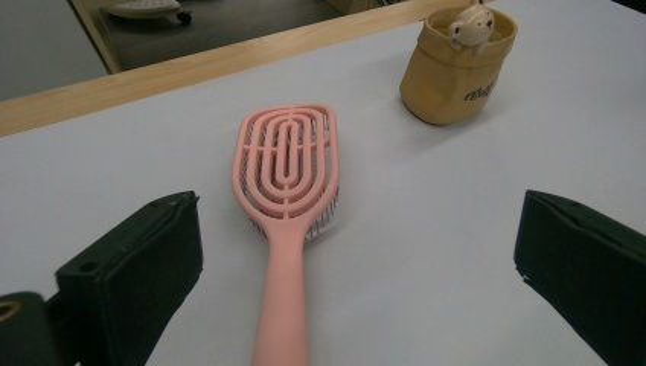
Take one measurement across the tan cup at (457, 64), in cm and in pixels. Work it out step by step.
Real span ≈ 7.4 cm
Edges: (416, 47), (496, 80)
Apparent span = sqrt((496 - 416)^2 + (80 - 47)^2) = 87 px
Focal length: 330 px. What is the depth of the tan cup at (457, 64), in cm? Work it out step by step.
Distance = focal length * real span / apparent span = 330 * 7.4 / 87 = 28.1 cm
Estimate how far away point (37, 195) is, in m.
0.25
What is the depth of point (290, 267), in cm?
18.9
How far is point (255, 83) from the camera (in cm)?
34.3
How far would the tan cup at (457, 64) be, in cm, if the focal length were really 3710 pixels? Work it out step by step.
Distance = focal length * real span / apparent span = 3710 * 7.4 / 87 = 315.6 cm
